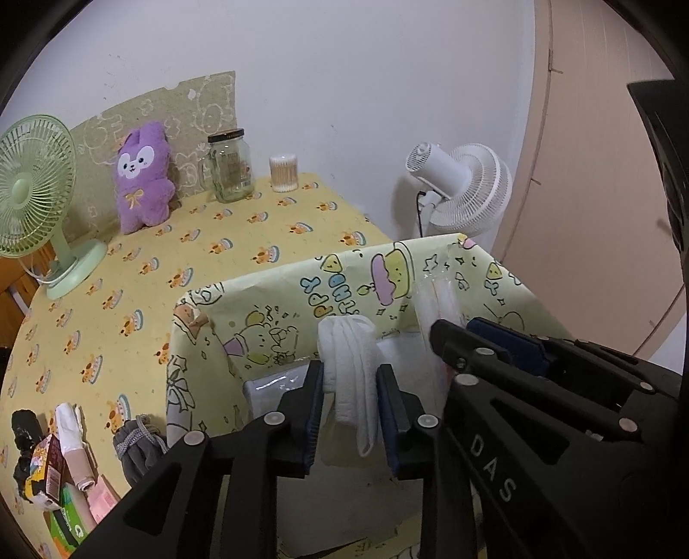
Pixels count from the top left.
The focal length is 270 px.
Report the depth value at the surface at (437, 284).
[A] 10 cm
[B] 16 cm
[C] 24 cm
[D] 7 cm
[B] 16 cm
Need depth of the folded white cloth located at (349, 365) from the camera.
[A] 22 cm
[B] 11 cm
[B] 11 cm
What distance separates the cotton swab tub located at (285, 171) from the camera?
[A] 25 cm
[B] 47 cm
[B] 47 cm
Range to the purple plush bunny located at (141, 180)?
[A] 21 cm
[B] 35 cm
[B] 35 cm
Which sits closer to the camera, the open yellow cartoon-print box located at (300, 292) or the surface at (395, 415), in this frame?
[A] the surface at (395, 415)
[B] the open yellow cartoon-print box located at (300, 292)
[A] the surface at (395, 415)
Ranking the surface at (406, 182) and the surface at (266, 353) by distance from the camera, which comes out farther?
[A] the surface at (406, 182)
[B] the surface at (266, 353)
[A] the surface at (406, 182)
